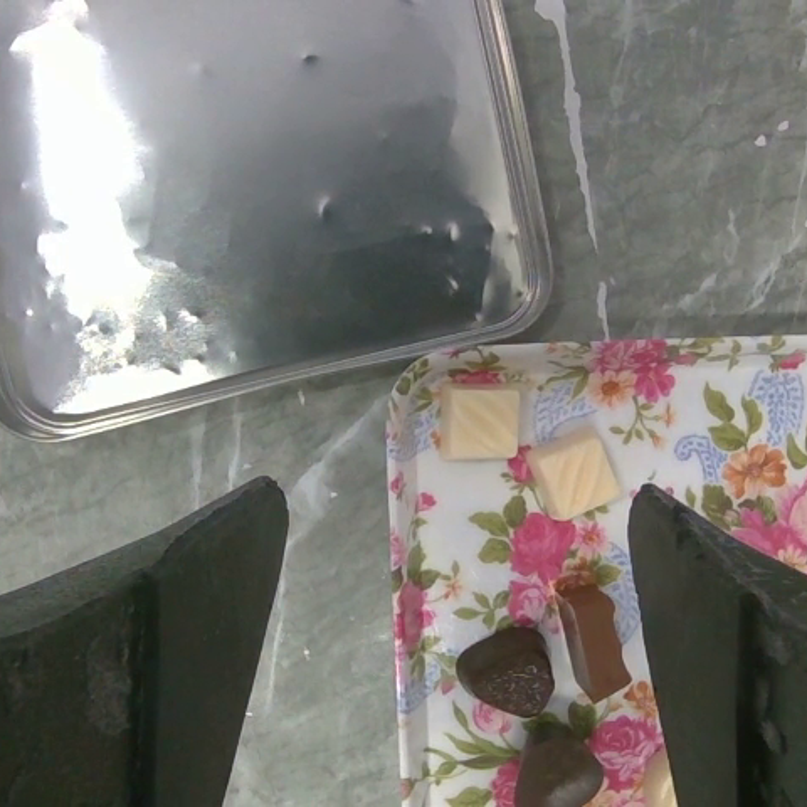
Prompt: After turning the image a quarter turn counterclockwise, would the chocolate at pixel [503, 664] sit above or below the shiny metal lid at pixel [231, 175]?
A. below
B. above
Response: B

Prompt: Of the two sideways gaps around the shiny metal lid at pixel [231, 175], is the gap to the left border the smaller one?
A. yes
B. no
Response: A

